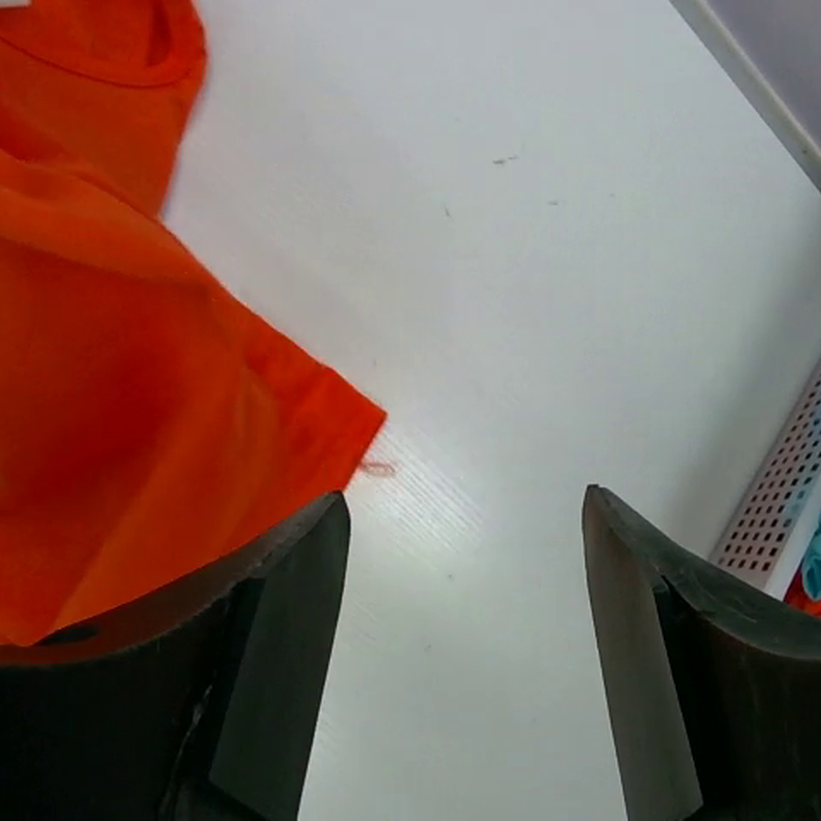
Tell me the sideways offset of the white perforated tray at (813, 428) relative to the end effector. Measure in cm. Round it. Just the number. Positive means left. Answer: -23
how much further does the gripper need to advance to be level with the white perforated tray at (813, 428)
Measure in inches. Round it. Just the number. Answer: 8
